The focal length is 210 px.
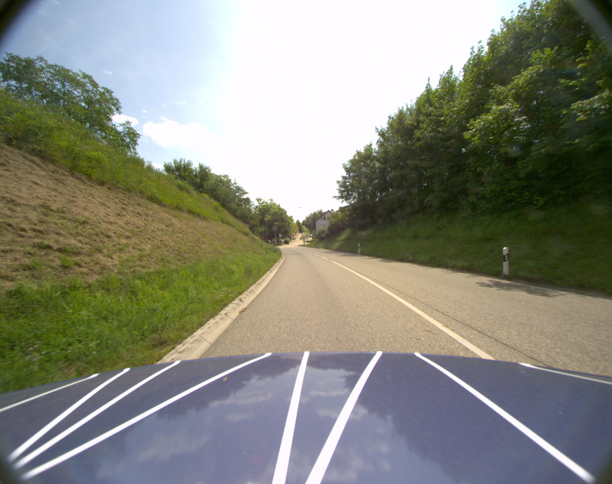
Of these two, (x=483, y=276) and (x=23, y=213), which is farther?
(x=483, y=276)

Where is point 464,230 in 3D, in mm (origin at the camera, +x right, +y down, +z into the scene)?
(8778, -765, 11987)

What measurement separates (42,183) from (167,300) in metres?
4.26

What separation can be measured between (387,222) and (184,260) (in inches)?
857

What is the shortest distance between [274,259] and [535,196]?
47.5 ft

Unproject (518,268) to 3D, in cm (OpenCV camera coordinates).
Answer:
(778, 87, 793)

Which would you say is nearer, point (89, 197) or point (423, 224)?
point (89, 197)

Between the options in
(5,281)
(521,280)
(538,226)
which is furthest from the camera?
(538,226)

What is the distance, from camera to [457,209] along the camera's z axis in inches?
586

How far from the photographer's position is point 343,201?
32.6 m

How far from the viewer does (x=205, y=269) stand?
281 inches

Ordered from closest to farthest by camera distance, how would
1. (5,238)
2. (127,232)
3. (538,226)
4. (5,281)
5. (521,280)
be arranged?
(5,281) < (5,238) < (127,232) < (521,280) < (538,226)

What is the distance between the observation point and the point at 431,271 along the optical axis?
33.5ft

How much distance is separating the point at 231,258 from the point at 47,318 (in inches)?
318

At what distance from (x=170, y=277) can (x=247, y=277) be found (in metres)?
2.90

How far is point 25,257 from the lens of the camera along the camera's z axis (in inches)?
132

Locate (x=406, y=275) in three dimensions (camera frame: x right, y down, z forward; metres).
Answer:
(4.33, 1.38, 9.41)

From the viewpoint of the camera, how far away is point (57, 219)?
4.52m

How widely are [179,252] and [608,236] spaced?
13594mm

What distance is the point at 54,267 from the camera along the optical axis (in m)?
3.51

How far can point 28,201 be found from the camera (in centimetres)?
433

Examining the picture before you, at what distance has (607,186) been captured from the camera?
7.25 metres

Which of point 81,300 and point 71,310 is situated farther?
point 81,300
